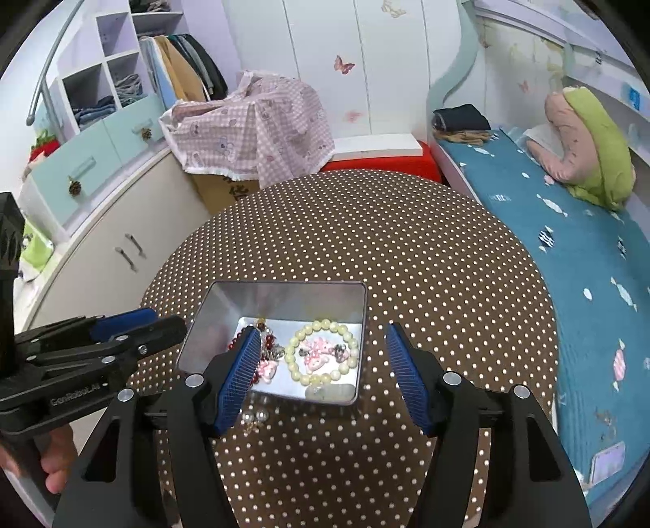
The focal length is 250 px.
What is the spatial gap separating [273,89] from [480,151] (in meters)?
1.106

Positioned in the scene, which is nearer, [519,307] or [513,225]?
[519,307]

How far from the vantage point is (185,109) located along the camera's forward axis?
0.821m

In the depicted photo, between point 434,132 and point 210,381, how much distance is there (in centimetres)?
159.7

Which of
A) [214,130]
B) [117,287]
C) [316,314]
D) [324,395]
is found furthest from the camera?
[214,130]

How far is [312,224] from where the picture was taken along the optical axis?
0.361m

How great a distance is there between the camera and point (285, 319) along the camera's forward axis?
0.257m

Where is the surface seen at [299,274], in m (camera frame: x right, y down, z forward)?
(-0.026, 0.006, 0.301)

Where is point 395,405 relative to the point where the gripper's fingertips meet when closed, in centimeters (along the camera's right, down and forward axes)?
(6.1, 7.6, 5.2)

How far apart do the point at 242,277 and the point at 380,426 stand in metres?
0.240

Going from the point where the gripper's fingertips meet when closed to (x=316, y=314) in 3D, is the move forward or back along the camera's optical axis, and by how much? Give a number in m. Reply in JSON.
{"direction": "forward", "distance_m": 0.108}

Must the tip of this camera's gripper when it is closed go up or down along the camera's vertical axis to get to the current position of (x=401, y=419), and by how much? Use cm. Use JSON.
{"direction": "down", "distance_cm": 8.5}

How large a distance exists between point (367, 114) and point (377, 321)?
1541mm

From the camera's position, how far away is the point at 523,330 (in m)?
0.189

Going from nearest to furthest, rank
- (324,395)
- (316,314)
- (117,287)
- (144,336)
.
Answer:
(144,336), (324,395), (316,314), (117,287)

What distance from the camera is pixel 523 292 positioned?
8.50 inches

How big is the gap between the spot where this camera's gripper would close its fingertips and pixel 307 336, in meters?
0.113

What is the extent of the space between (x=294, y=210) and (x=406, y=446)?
35.7 centimetres

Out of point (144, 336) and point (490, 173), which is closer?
point (144, 336)

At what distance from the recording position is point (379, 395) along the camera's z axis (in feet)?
0.623

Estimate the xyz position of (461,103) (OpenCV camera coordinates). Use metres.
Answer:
(0.887, -1.052, 1.138)

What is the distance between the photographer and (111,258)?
2.028 ft

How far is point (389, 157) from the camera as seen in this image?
124.7 cm

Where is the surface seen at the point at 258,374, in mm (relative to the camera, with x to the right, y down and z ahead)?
(-59, 100, 220)

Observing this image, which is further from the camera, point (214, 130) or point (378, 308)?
point (214, 130)

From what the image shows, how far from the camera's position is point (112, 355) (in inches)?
3.29

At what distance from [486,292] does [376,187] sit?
0.252 metres
